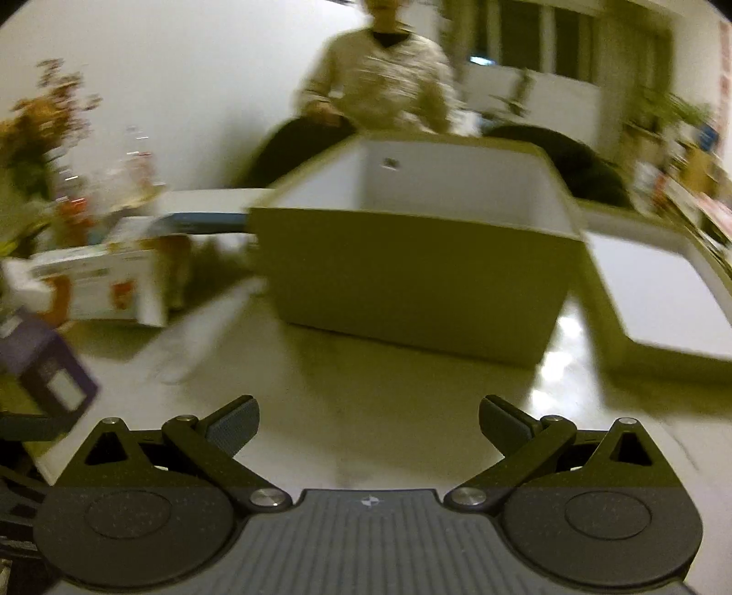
Question: Please tell me the depth of point (357, 422) as seen from the camera.
(1) 224 millimeters
(2) 103 millimeters
(3) 48 millimeters
(4) 485 millimeters
Answer: (1) 224 millimeters

Question: How far apart, point to point, are point (357, 422) and point (266, 203)?
(1) 1440 millimeters
(2) 183 millimeters
(3) 724 millimeters
(4) 365 millimeters
Answer: (2) 183 millimeters

Question: How much is the distance from point (162, 226) to point (261, 399)?
(1) 377 millimeters
(2) 208 millimeters
(3) 115 millimeters
Answer: (2) 208 millimeters

